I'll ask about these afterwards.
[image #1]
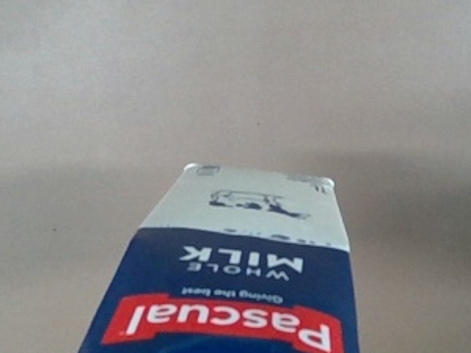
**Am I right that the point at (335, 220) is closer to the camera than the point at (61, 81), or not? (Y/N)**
Y.

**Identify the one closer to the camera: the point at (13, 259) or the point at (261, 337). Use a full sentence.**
Between the point at (261, 337) and the point at (13, 259), the nearer to the camera turns out to be the point at (261, 337).

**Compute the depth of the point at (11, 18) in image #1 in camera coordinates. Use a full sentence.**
Relative to the camera, the point at (11, 18) in image #1 sits at a depth of 0.53 m.

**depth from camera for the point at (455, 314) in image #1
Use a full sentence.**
The camera sees the point at (455, 314) in image #1 at a depth of 0.55 m.

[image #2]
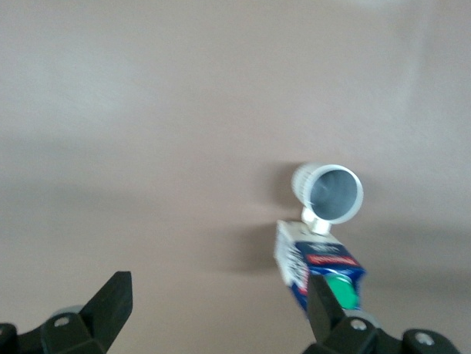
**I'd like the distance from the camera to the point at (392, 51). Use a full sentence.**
The depth of the point at (392, 51) is 0.49 m.

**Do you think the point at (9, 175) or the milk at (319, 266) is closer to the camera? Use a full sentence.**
For the point at (9, 175) versus the milk at (319, 266), closer to the camera is the milk at (319, 266).

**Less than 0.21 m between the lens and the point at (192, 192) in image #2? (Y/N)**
N.

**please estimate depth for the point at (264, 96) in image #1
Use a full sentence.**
Along the camera's viewing axis, the point at (264, 96) in image #1 is 0.53 m out.

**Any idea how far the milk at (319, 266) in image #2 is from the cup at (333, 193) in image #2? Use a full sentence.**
Taking depth into account, the milk at (319, 266) in image #2 and the cup at (333, 193) in image #2 are 0.18 m apart.

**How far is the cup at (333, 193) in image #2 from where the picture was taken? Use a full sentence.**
As far as I can tell, the cup at (333, 193) in image #2 is 0.50 m from the camera.

